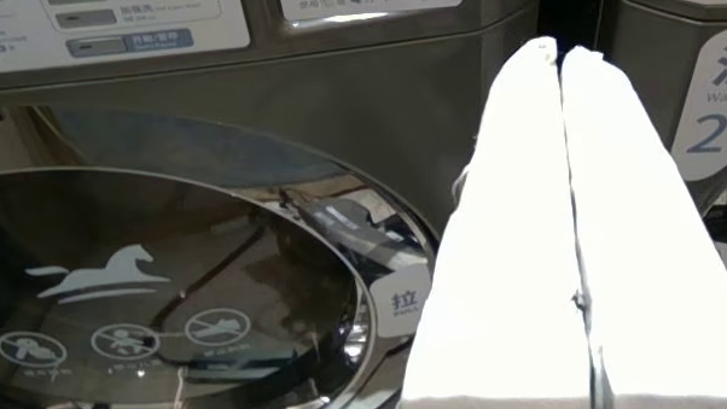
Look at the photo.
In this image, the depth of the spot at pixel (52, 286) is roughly 0.65 m.
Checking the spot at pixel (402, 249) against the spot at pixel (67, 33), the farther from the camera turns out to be the spot at pixel (402, 249).
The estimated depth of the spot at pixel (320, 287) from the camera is 0.66 m.
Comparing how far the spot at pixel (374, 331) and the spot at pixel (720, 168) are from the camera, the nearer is the spot at pixel (720, 168).
